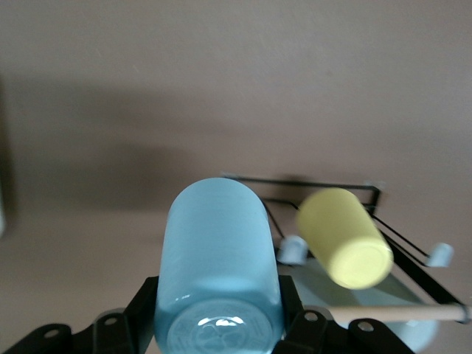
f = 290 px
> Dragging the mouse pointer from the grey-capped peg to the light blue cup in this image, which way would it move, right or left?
left
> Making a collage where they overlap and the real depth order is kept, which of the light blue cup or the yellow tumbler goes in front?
the light blue cup
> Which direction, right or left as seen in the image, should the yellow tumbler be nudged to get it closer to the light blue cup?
left
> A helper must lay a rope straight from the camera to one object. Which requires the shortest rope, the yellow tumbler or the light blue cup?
the light blue cup
